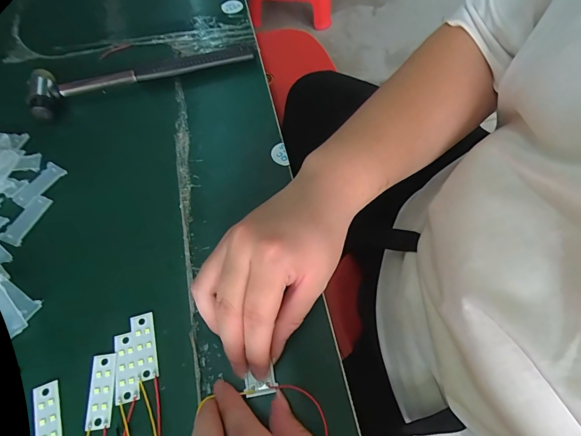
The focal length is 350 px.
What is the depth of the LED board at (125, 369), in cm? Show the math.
Opposite edges: (126, 332), (127, 403)
Physical span across the view: about 4.9 cm
Span in pixels = sqrt((127 - 126)^2 + (403 - 332)^2) = 71 px
Depth = focal length * physical span / span in pixels = 350 * 4.9 / 71 = 24.2 cm
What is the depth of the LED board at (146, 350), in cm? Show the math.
Opposite edges: (141, 314), (148, 380)
Physical span across the view: about 4.8 cm
Span in pixels = sqrt((148 - 141)^2 + (380 - 314)^2) = 66 px
Depth = focal length * physical span / span in pixels = 350 * 4.8 / 66 = 25.5 cm
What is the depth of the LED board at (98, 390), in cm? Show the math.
Opposite edges: (106, 354), (97, 430)
Physical span across the view: about 5.2 cm
Span in pixels = sqrt((106 - 97)^2 + (430 - 354)^2) = 77 px
Depth = focal length * physical span / span in pixels = 350 * 5.2 / 77 = 23.6 cm
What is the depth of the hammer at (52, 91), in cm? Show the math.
Opposite edges: (28, 84), (254, 58)
Physical span across the view: about 24.6 cm
Span in pixels = sqrt((254 - 28)^2 + (84 - 58)^2) = 227 px
Depth = focal length * physical span / span in pixels = 350 * 24.6 / 227 = 37.9 cm
